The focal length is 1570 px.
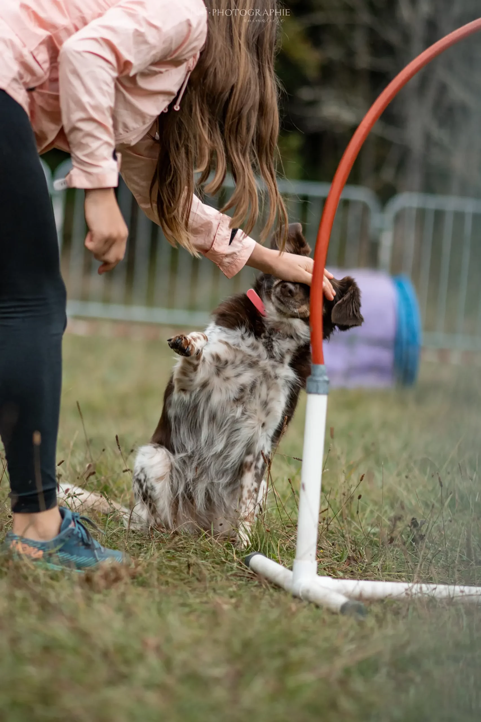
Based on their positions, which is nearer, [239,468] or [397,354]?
[239,468]

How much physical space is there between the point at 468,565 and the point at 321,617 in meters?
1.23

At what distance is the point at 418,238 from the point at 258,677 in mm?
19254

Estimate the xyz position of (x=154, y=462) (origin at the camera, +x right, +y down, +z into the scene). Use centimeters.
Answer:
(-37, 43, 666)

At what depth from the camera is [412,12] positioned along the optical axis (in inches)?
1024

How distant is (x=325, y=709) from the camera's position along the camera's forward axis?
2.99 m

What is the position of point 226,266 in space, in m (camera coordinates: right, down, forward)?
(-0.05, -0.33, 5.48)

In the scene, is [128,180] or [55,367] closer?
[55,367]

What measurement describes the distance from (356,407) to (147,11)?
925 cm

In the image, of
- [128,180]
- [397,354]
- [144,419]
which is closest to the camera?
[128,180]

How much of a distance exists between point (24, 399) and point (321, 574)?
1354 mm

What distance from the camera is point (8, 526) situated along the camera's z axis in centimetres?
504

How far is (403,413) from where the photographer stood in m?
12.3

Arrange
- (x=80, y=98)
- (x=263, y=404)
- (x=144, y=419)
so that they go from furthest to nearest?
(x=144, y=419)
(x=263, y=404)
(x=80, y=98)

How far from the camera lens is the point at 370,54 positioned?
3047cm

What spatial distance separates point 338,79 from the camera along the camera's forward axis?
1259 inches

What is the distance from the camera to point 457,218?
20781 millimetres

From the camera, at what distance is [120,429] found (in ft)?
33.6

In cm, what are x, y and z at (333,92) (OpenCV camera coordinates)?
(183, -525, 3080)

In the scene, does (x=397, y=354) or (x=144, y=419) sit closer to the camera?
(x=144, y=419)

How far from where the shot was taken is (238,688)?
3.01 meters

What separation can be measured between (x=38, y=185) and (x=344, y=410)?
874cm

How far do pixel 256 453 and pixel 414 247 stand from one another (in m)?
15.6
